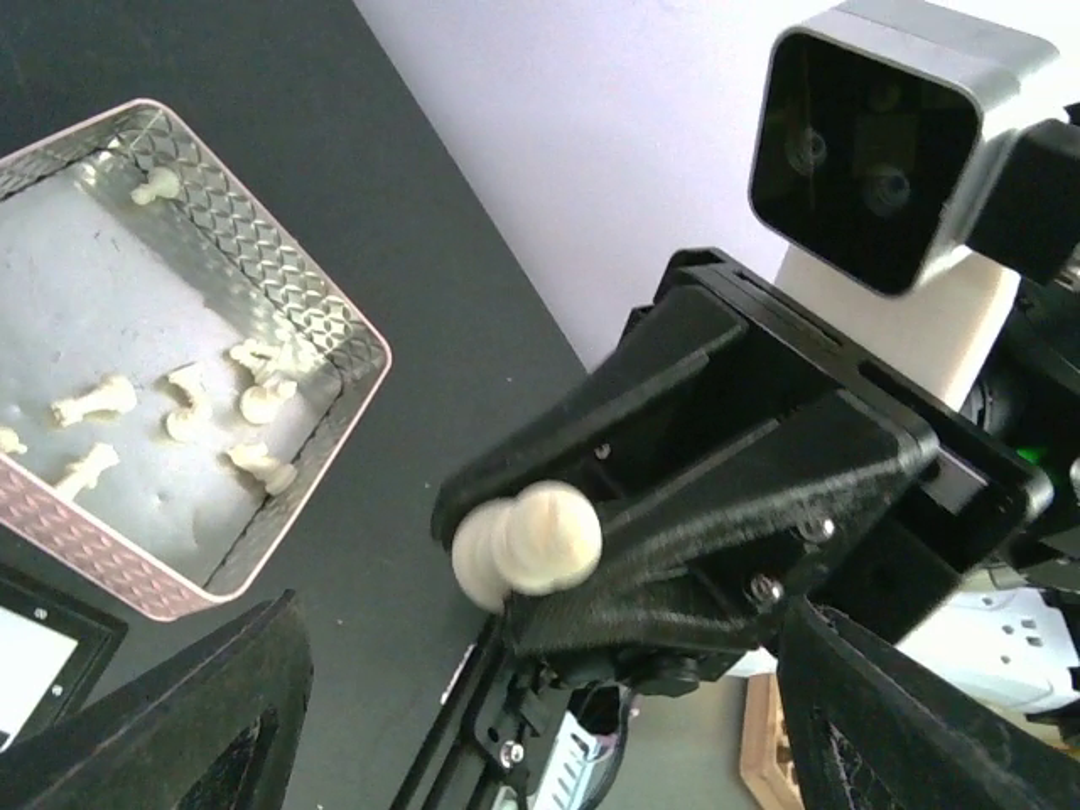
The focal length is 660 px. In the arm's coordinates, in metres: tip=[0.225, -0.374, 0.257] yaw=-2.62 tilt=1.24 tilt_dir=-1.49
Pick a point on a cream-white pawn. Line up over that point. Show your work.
Cream-white pawn: pixel (113, 395)
Going straight down, the gripper lands: left of the picture
Offset right in the picture ≈ -0.011 m, ignoring height (the point only appears right of the landing spot because of the viewpoint)
Offset up in the picture ≈ 0.138 m
Picture right, in the arm's axes = (cos(yaw), sin(yaw)) = (cos(-2.62), sin(-2.62)) = (-0.867, -0.498)
Picture up, in the arm's axes = (-sin(yaw), cos(yaw)) = (0.498, -0.867)
Move = offset right × picture right + offset up × picture up = -0.011 × (-0.867, -0.498) + 0.138 × (0.498, -0.867) = (0.078, -0.114) m
Target = tip + move = (0.225, -0.374) + (0.078, -0.114) = (0.303, -0.488) m
Length of the move = √(0.078² + (-0.114)²) = 0.138 m
Lined up to begin with (within 0.02 m)? 0.138 ≥ 0.02, so no
